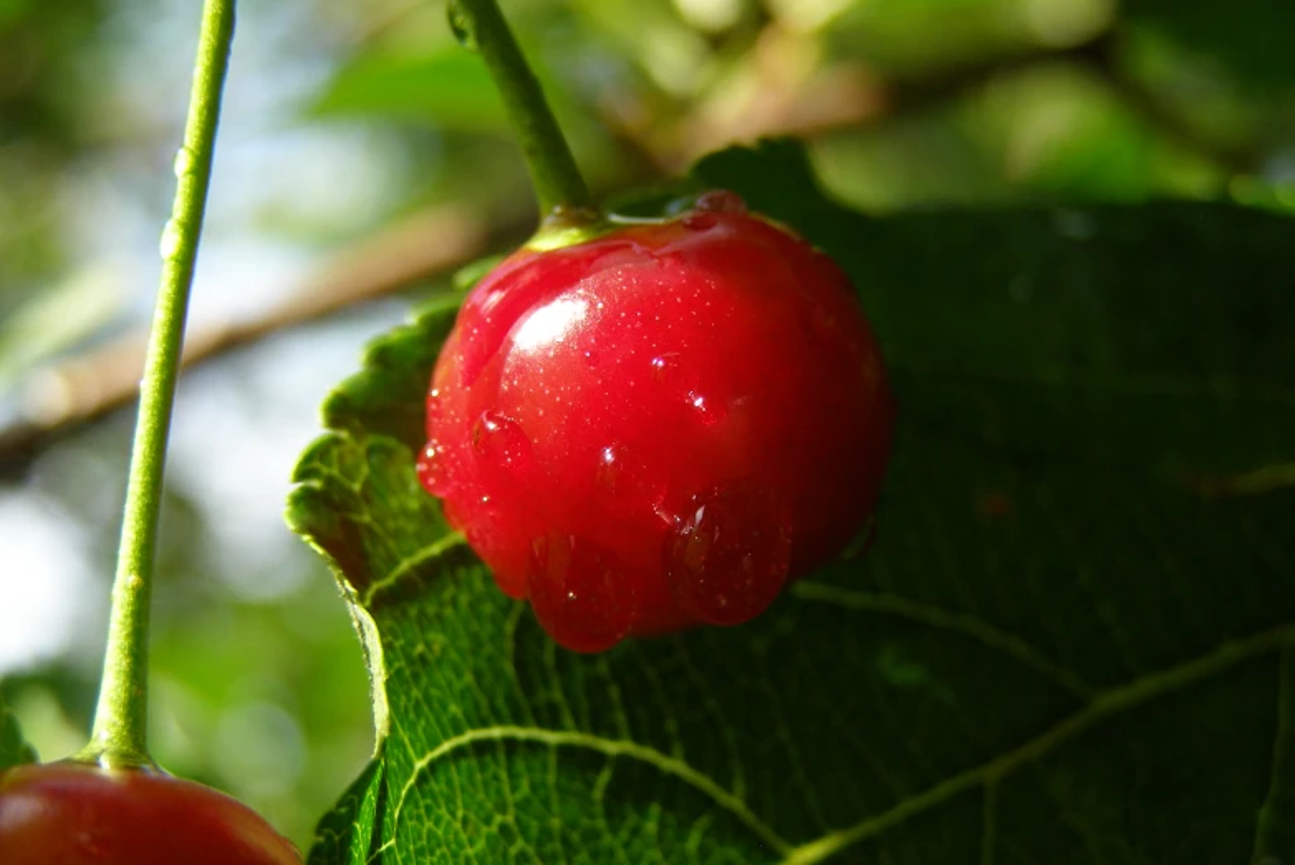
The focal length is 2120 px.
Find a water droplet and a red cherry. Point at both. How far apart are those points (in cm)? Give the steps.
Water droplet: at (729, 554), depth ≈ 8.6 cm
Red cherry: at (658, 425), depth ≈ 8.7 cm
Difference across the image ≈ 0.6 cm
Depth difference = 8.7 - 8.6 = 0.1 cm
Distance = √(difference across the image² + depth difference²) = √(0.6² + 0.1²) = 0.6 cm
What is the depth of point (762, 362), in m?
0.09
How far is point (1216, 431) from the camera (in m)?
0.11
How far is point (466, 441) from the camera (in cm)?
9.1
